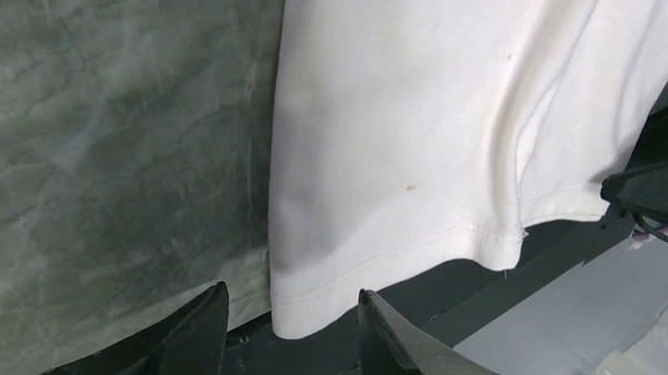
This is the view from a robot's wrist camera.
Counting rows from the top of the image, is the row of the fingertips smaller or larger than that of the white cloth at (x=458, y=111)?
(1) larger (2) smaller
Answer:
(1) larger
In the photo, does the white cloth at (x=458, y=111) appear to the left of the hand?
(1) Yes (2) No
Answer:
(2) No
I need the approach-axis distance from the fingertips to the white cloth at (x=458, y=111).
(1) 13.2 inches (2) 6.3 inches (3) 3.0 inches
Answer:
(3) 3.0 inches
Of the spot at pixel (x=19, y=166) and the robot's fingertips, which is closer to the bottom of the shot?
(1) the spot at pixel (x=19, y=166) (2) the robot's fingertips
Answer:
(2) the robot's fingertips
